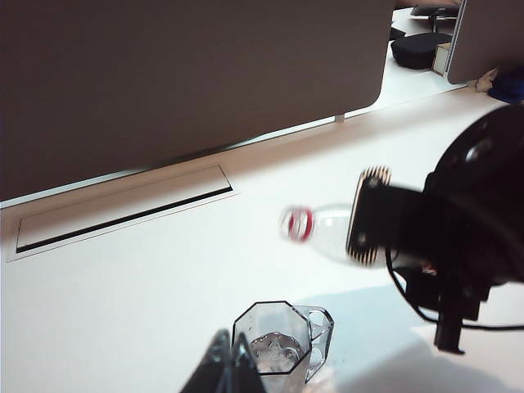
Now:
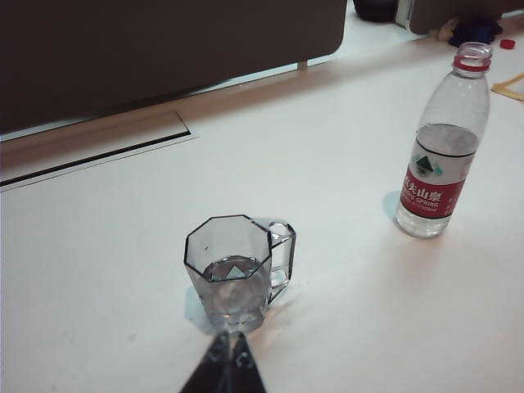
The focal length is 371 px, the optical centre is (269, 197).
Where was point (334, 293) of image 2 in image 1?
[368, 373]
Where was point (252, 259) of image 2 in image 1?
[291, 338]
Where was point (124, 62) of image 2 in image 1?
[176, 123]
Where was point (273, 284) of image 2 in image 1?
[310, 365]
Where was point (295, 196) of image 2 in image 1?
[332, 263]
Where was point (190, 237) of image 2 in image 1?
[237, 322]
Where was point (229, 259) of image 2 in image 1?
[270, 336]
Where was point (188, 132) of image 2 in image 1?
[230, 187]
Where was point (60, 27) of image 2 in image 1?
[121, 96]
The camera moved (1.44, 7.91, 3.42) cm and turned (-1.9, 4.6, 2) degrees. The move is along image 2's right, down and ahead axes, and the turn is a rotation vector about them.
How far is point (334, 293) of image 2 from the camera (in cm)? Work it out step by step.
Match in image 1: (368, 373)
Lens distortion: small
With the camera's turn undone = (368, 373) rotated by (1.9, -4.6, -2) degrees = (341, 352)
Parallax in y = 352 - 293 = 59 px
Pixels from centre = 352 - 197 = 155 px
Depth = (focal length × move down - pixels from centre × move ahead) / parallax = (371 × 7.91 - 155 × 3.42) / 59 = (2934.61 - 530.1) / 59 = 2404.51 / 59 = 40.8 cm
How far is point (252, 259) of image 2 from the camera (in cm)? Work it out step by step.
Match in image 1: (291, 338)
Lens distortion: small
With the camera's turn undone = (291, 338) rotated by (1.9, -4.6, -2) degrees = (266, 323)
Parallax in y = 323 - 259 = 64 px
Pixels from centre = 323 - 197 = 126 px
Depth = (focal length × move down - pixels from centre × move ahead) / parallax = (371 × 7.91 - 126 × 3.42) / 64 = (2934.61 - 430.92) / 64 = 2503.69 / 64 = 39.1 cm
